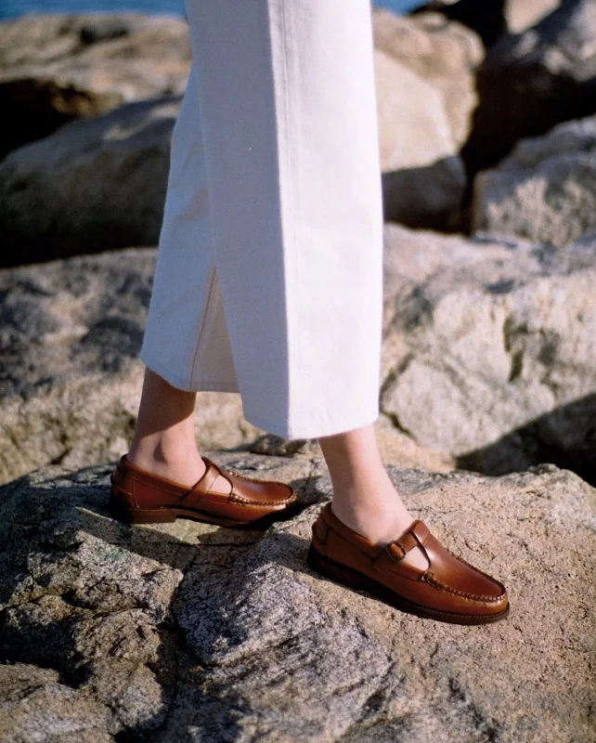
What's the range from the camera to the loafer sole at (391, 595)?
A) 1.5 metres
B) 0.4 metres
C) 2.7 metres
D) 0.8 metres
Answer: A
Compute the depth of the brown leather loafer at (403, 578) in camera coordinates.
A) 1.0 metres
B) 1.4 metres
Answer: B
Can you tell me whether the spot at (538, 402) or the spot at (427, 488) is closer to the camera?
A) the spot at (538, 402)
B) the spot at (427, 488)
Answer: B
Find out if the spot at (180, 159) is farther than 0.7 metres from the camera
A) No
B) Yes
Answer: B
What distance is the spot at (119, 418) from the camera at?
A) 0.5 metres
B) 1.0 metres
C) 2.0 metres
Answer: C
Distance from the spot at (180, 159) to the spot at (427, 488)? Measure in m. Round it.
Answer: 0.5 metres.
